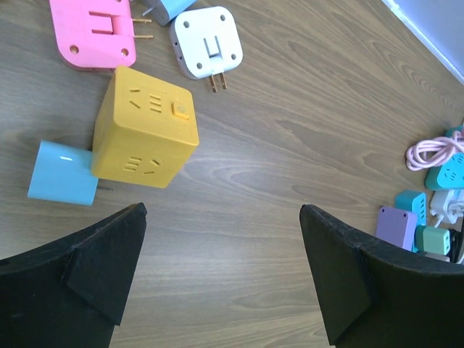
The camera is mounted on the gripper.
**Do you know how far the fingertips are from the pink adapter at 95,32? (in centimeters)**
About 17.3 cm.

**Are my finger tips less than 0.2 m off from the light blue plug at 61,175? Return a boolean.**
True

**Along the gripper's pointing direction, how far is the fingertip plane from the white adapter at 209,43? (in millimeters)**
About 181 mm.

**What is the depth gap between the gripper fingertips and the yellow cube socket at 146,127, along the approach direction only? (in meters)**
About 0.055 m.

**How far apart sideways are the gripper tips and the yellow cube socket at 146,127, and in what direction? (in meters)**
Left 0.049 m.

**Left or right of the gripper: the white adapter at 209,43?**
Left.

